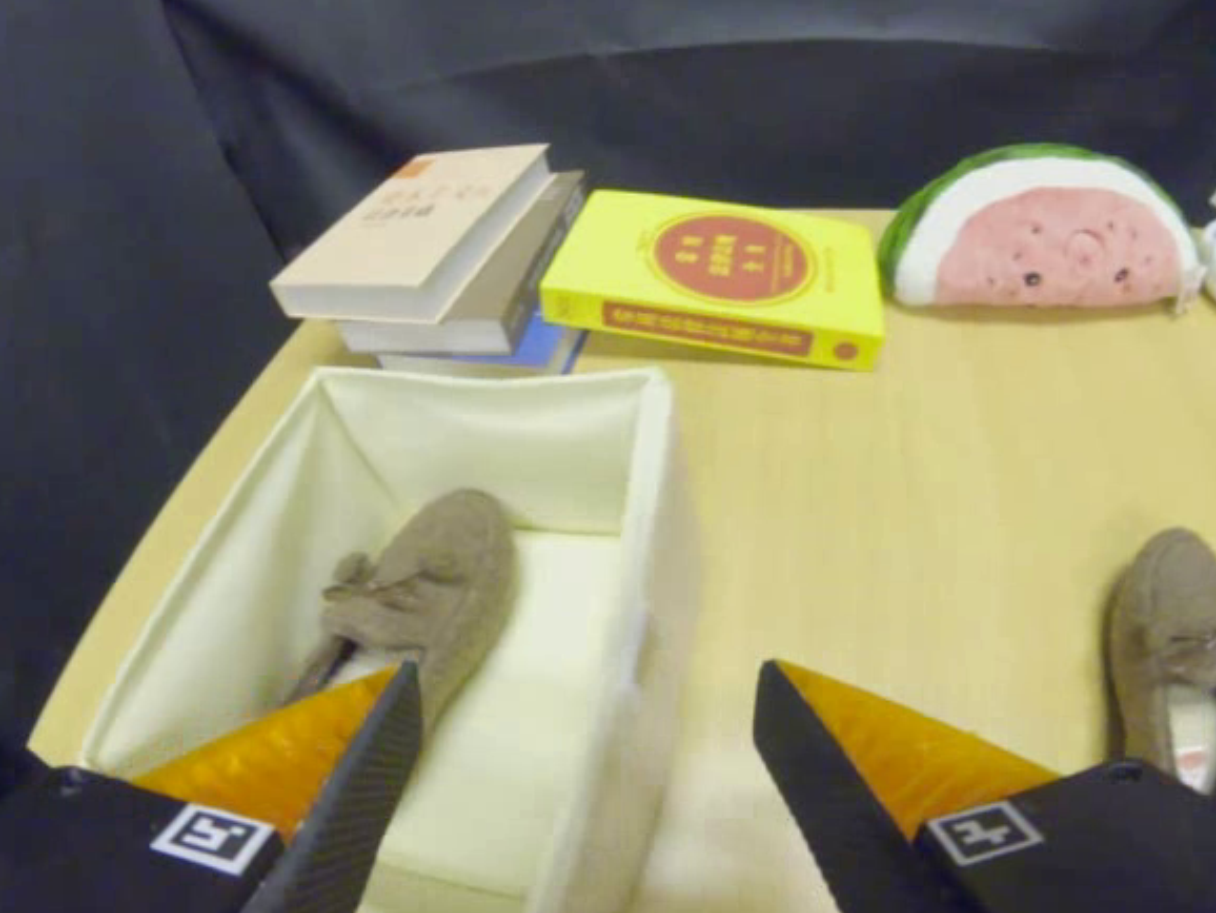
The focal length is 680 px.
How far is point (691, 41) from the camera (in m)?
0.707
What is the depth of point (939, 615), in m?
0.323
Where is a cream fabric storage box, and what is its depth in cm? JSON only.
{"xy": [646, 596], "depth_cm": 22.3}
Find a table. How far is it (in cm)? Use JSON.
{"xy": [945, 491], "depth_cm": 39.2}
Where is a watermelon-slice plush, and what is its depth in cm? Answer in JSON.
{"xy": [1036, 230], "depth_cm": 46.2}
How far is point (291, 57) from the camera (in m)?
0.759
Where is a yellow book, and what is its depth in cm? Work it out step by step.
Pixel: (718, 276)
Endpoints: (559, 250), (883, 301)
Size in pixels = √((883 − 559)² + (301 − 250)²) = 328 px
Real size ≈ 26.4 cm
Depth = focal length × real size ÷ size in pixels = 680 × 26.4 ÷ 328 = 54.7 cm
